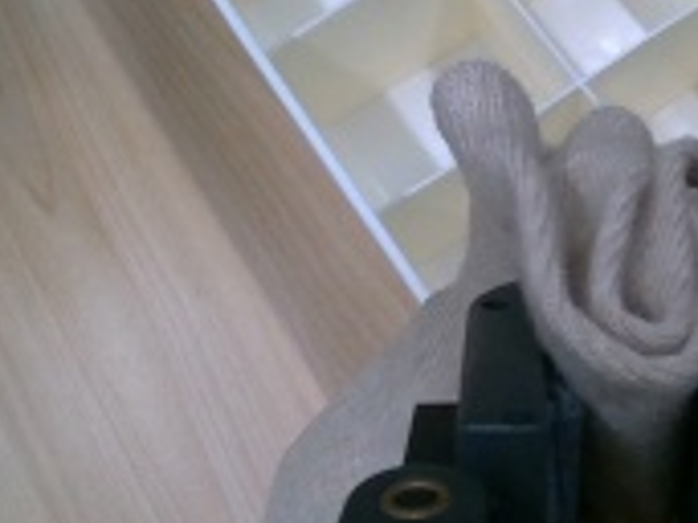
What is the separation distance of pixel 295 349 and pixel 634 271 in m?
0.199

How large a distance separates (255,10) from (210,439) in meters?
0.143

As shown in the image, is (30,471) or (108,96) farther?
(108,96)

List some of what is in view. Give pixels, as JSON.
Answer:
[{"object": "rolled beige cloth", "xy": [626, 234]}]

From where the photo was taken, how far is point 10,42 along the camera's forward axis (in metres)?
0.337

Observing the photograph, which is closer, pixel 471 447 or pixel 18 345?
pixel 471 447

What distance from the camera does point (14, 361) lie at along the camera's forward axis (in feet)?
0.974

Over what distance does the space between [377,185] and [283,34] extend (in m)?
0.066

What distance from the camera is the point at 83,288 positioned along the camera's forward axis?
300 millimetres

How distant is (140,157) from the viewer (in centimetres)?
31.0

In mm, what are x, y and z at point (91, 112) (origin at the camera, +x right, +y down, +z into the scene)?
(-83, -49, 320)

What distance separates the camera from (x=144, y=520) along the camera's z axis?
27.1 centimetres

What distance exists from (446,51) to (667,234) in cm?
21.8

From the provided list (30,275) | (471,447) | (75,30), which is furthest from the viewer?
(75,30)

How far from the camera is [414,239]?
0.252 metres

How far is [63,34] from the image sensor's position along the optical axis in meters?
0.333

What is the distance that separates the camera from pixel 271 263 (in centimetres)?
28.8

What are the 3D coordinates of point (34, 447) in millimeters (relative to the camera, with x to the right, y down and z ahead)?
(-91, 56, 286)
